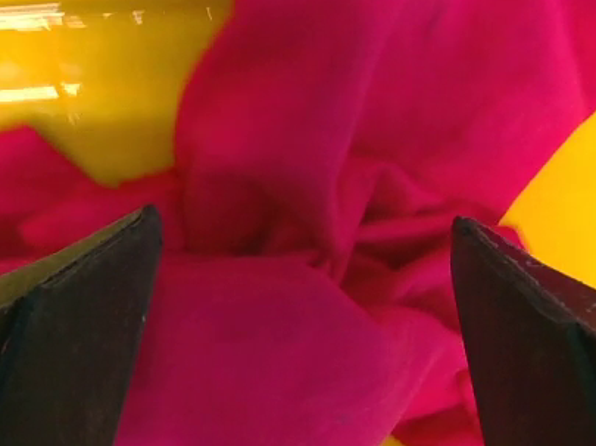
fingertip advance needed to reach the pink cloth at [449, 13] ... 7.1 centimetres
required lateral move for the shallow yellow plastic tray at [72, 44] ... left
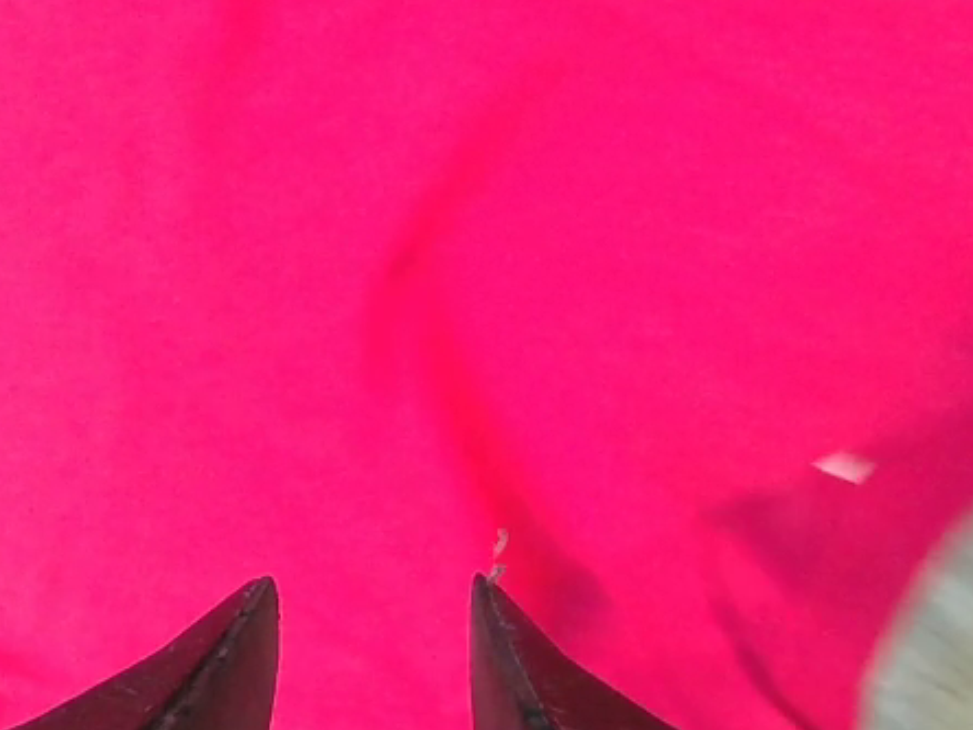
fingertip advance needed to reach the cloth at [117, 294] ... 12.8 centimetres
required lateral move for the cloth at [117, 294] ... left
